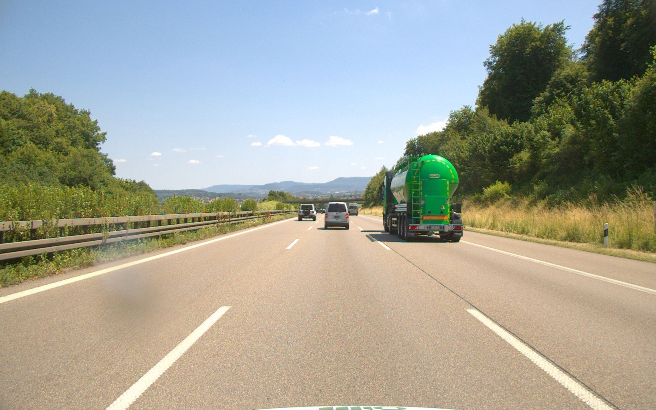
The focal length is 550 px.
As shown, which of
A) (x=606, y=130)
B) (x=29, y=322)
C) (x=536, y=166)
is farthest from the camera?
(x=536, y=166)

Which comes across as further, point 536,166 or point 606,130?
point 536,166

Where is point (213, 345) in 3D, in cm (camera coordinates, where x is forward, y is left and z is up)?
(599, 130, -149)

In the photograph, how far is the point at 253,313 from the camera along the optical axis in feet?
25.6

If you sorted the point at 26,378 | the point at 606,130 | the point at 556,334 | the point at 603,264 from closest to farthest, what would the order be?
the point at 26,378 < the point at 556,334 < the point at 603,264 < the point at 606,130

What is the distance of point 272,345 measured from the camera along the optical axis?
19.6 ft

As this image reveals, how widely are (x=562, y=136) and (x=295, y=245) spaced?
29939 millimetres

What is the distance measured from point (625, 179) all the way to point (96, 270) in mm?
29076

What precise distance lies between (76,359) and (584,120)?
130 feet

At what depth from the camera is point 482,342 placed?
6.27 m

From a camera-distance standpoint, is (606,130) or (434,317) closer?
(434,317)

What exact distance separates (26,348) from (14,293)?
4.11 meters

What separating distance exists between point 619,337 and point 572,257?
11133 millimetres

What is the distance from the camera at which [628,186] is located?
28859mm

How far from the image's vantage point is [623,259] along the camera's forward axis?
1637 centimetres

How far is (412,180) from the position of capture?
24.3 m

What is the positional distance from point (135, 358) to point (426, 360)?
2.90 meters

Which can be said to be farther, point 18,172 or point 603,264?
point 18,172

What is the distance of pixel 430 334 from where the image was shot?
6.62 m

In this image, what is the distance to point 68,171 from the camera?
73.3 metres

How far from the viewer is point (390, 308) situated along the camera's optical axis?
27.2 ft

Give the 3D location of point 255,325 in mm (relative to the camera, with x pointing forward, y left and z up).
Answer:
(7133, 1009, -1522)

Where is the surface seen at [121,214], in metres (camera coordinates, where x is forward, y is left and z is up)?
(18.10, 6.94, -0.39)
